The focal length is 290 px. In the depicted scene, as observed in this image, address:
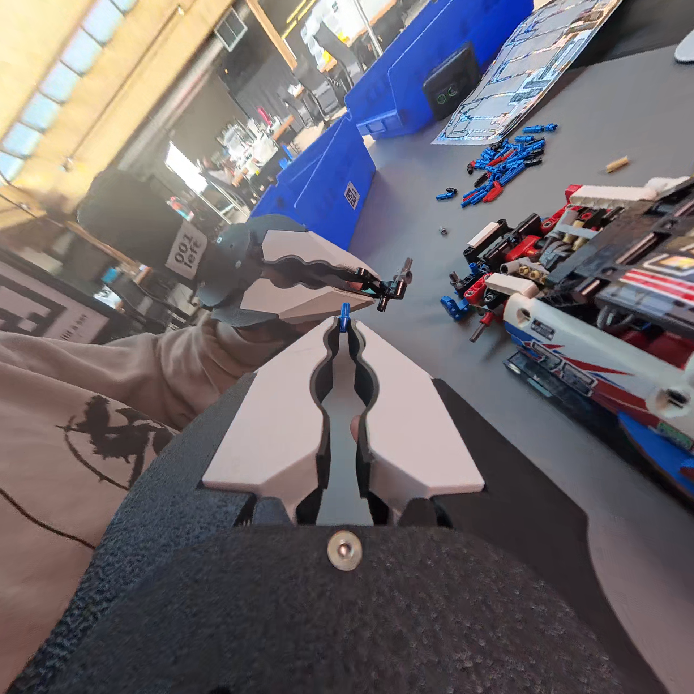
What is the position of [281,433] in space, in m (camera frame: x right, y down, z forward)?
(-0.017, 0.022, 0.075)

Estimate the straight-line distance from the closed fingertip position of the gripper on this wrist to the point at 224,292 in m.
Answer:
0.119

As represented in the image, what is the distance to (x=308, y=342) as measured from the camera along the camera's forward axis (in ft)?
0.366

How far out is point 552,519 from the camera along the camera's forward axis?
0.058 meters

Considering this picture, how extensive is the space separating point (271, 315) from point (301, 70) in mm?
4893

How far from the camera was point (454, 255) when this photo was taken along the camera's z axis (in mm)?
277

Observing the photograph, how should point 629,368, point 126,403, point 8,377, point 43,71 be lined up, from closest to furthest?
point 629,368, point 8,377, point 126,403, point 43,71

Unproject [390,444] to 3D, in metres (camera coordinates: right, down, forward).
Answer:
(0.011, 0.024, 0.073)

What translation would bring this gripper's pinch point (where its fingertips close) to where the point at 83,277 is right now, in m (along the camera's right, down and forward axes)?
(-3.523, -0.921, 3.743)

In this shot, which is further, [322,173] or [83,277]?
[83,277]

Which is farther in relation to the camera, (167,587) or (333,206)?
(333,206)

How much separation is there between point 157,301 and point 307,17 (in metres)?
4.685

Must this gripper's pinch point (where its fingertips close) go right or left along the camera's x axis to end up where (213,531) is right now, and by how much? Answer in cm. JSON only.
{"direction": "left", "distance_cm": 2.5}

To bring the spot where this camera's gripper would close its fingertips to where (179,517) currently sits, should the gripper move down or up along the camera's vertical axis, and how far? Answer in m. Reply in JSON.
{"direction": "down", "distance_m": 0.048}

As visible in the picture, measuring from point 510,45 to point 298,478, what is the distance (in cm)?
60.0

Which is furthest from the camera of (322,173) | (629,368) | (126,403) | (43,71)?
(43,71)

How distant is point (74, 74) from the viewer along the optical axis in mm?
4400

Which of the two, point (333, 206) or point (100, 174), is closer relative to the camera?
point (100, 174)

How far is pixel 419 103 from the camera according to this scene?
488 millimetres

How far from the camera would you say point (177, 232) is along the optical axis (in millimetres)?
216

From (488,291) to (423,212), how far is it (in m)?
0.208

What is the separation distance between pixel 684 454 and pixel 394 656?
0.421 feet

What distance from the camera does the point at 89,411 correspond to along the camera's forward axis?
0.295 meters

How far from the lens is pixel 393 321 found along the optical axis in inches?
11.07

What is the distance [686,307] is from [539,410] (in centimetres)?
8.8

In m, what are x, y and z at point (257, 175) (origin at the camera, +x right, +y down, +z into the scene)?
(-0.732, -1.409, 2.391)

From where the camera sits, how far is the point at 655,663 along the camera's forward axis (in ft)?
0.319
